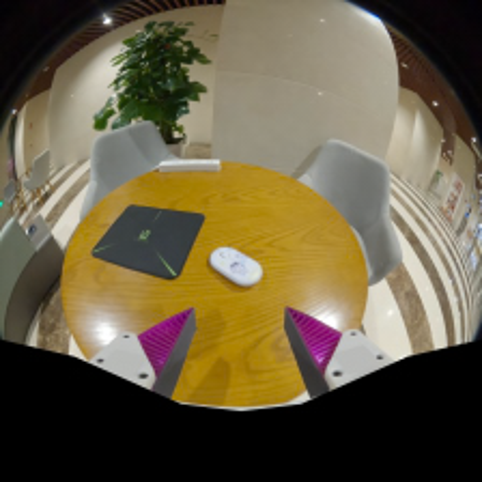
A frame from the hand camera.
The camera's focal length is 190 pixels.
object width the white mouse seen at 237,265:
5.8 centimeters
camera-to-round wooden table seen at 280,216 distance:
50.3 centimeters
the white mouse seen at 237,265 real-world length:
10.9 centimeters
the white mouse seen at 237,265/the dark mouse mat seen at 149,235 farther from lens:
The dark mouse mat
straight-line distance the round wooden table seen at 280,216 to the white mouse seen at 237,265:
22.6 centimeters
